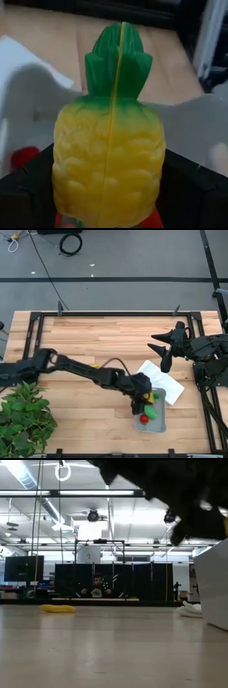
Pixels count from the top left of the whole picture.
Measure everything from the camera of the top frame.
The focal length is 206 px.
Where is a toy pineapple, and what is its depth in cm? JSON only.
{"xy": [108, 155], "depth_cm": 6.8}
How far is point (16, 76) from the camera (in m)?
0.143
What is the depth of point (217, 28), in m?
0.313
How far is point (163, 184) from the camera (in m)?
0.083
